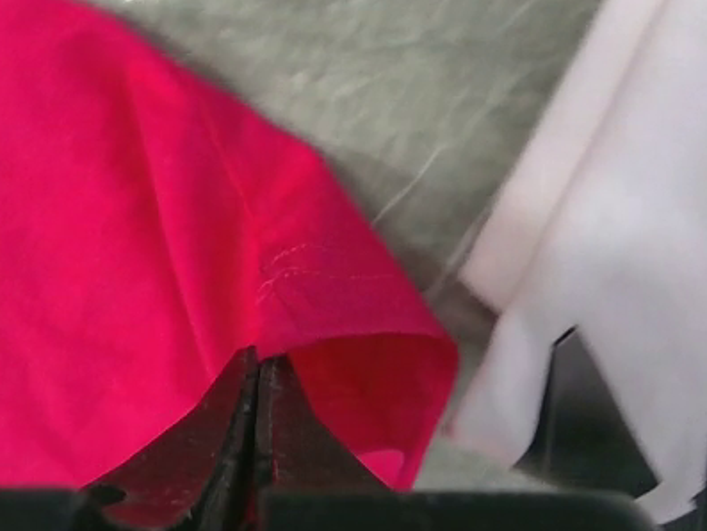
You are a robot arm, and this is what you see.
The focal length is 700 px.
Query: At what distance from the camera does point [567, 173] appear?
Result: 143 millimetres
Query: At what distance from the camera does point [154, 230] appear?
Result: 175 millimetres
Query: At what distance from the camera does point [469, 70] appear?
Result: 166 millimetres
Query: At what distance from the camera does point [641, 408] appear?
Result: 138 millimetres
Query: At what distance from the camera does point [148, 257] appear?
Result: 177 millimetres
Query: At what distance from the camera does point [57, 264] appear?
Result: 178 millimetres
